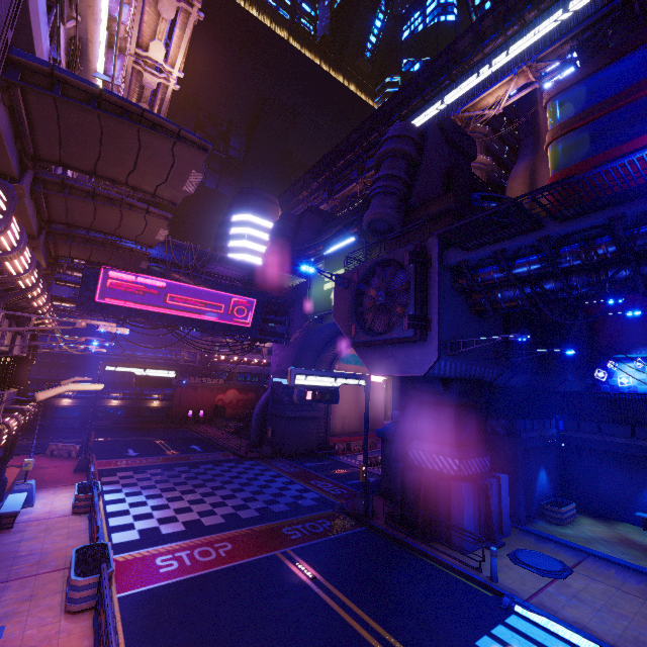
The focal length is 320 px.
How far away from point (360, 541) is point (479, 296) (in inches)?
485

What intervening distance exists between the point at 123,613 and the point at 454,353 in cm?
1389

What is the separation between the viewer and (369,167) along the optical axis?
175 feet

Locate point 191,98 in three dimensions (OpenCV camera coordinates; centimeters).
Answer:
(-3069, -5232, 7525)

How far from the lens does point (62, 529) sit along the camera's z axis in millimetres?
13406

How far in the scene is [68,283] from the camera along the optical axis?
922 inches

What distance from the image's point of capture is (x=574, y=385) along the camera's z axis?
2345 cm

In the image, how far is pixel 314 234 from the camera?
37500 millimetres

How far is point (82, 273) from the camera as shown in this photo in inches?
901

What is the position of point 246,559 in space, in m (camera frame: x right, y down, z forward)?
(-2.95, 9.00, 12.34)

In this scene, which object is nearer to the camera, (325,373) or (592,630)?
(592,630)

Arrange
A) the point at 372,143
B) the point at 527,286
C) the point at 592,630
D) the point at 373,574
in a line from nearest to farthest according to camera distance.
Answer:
the point at 592,630
the point at 373,574
the point at 527,286
the point at 372,143

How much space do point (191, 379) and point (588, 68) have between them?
57543 millimetres

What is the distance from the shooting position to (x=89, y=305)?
923 inches

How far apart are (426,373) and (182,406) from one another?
42.9 meters

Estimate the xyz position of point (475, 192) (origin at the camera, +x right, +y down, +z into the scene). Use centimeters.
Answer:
(1132, -974, 2408)

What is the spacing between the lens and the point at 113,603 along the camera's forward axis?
9.55 m

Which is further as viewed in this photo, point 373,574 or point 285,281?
point 285,281

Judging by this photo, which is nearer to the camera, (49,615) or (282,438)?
(49,615)

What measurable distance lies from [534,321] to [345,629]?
65.9ft

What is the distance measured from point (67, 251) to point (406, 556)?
21.8 meters

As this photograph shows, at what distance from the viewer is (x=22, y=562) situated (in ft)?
35.9

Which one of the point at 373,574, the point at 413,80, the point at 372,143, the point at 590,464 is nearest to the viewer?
the point at 373,574
